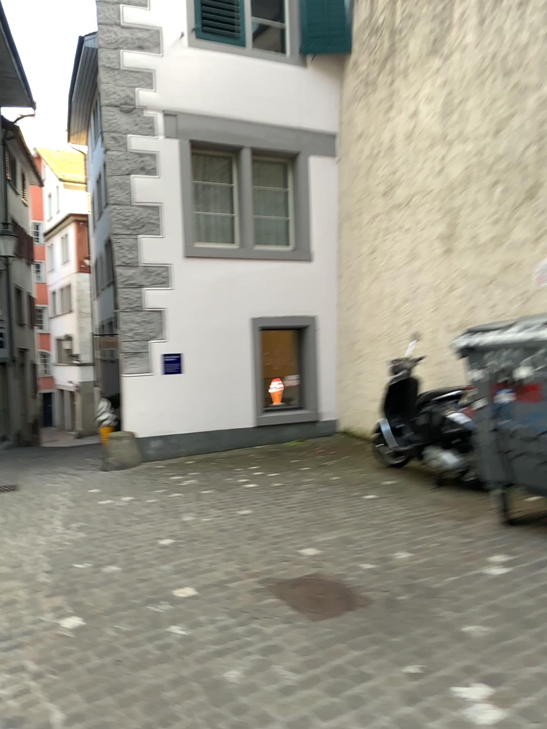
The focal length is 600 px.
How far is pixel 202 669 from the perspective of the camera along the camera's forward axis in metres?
2.42

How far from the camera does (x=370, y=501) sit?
189 inches

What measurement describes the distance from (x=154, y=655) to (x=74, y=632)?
53 centimetres

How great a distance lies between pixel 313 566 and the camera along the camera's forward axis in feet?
11.2

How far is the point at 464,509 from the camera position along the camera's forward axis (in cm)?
426

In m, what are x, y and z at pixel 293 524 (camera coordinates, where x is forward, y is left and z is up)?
(4.33, -0.15, -1.20)

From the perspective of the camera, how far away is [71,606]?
3.18 metres

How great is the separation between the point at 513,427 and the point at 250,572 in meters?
1.77

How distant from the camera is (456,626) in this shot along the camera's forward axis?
2545mm

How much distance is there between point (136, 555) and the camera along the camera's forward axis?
155 inches

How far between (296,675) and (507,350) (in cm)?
236

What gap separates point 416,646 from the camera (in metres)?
2.42

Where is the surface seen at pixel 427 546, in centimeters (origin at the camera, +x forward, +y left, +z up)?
(357, -92, -112)

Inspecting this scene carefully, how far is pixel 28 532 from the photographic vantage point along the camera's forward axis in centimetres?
477

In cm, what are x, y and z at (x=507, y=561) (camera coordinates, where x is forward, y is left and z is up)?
(321, -125, -109)
